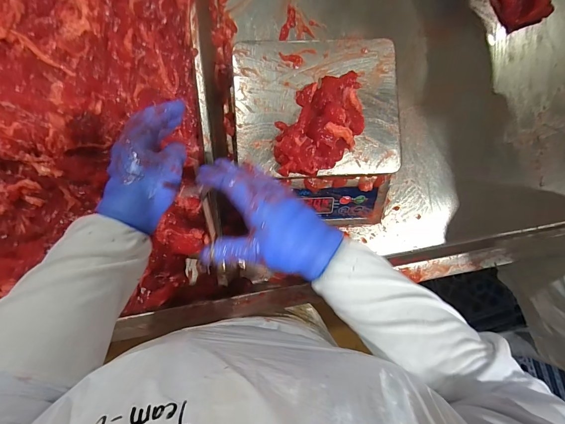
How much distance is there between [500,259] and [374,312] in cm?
34.5

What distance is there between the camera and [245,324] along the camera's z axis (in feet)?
1.171

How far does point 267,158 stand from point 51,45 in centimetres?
36.7

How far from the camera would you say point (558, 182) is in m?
0.561

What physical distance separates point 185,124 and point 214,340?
35.7 cm

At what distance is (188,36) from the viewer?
1.596 ft

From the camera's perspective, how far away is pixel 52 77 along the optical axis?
0.455 metres

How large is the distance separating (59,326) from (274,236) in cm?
21.0

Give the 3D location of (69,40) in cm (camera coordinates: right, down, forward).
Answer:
(-31.8, -25.6, 45.6)

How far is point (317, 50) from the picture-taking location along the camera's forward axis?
1.381 feet

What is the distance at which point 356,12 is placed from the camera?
569 mm

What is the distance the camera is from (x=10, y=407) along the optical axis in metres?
0.225

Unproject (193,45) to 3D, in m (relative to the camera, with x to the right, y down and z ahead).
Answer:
(-0.140, -0.262, 0.479)

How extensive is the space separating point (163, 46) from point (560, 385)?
162.5 cm

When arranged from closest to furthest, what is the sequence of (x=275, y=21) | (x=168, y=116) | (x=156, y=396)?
(x=156, y=396) < (x=168, y=116) < (x=275, y=21)

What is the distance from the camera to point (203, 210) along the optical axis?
1.630 ft

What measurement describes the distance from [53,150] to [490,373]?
60.4cm

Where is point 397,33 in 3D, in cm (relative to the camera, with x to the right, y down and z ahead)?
(21.4, -33.1, 56.8)

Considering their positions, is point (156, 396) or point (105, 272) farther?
point (105, 272)

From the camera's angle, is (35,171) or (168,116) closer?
(168,116)

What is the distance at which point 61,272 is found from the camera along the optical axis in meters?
0.283

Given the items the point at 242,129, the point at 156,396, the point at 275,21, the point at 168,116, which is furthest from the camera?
the point at 275,21

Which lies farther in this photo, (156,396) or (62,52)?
(62,52)
